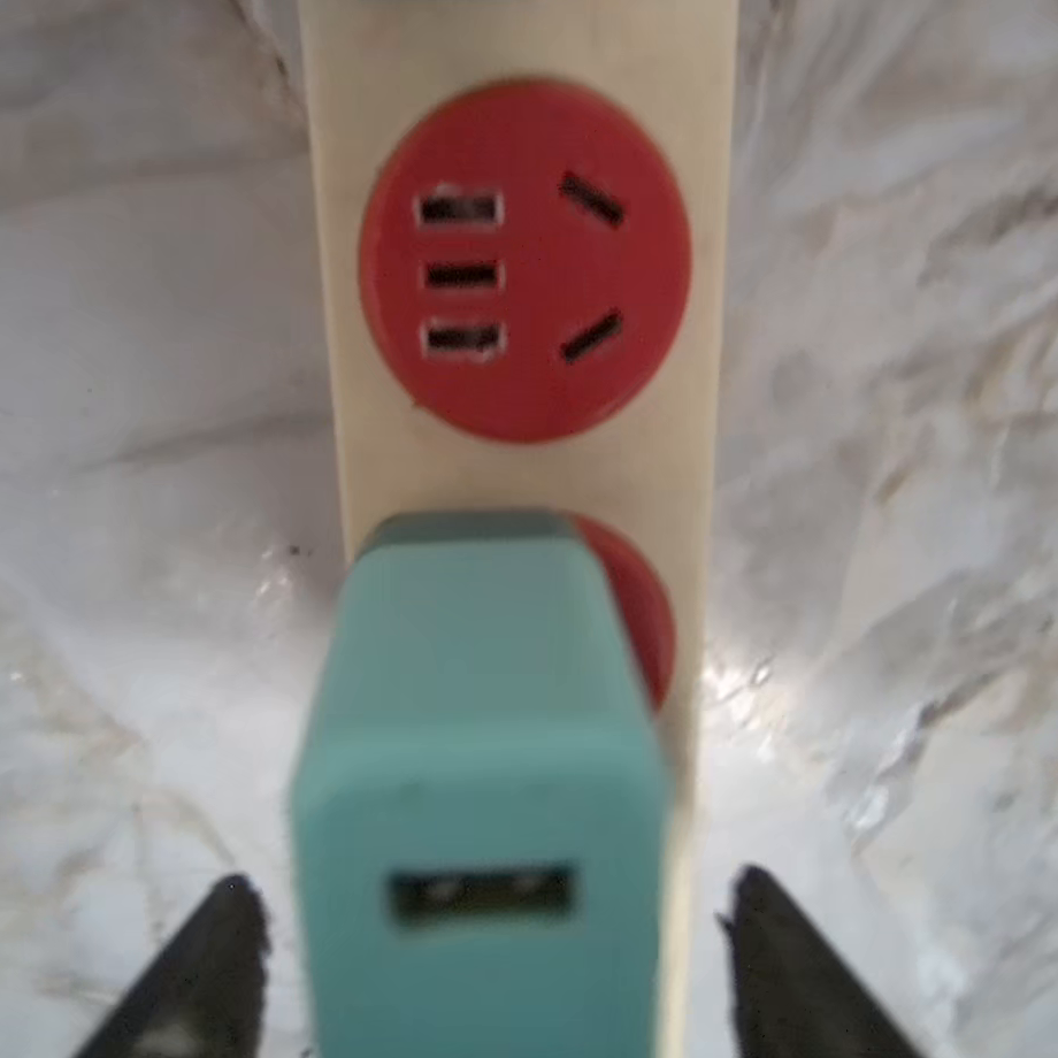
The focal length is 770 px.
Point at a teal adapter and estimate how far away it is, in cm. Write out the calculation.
Pixel: (483, 786)
Opposite edges: (293, 822), (666, 822)
Size in pixels = 666 − 293 = 373 px
Real size ≈ 2.4 cm
Distance = focal length × real size ÷ size in pixels = 770 × 2.4 ÷ 373 = 5.0 cm
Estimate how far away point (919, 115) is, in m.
0.11
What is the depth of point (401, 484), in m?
0.09
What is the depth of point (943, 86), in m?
0.11
